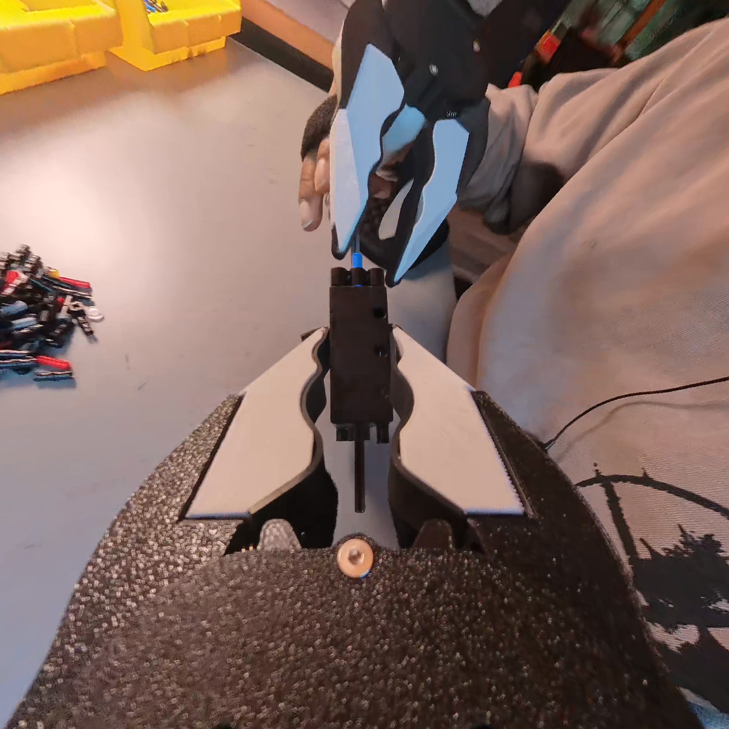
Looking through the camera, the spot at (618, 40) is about 157.4 inches away.
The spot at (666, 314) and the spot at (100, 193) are 16.2 inches apart.
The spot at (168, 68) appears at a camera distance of 15.0 inches.
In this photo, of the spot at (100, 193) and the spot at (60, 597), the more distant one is the spot at (100, 193).
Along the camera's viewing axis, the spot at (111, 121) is 11.7 inches out.
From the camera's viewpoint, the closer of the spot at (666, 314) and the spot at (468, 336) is the spot at (666, 314).
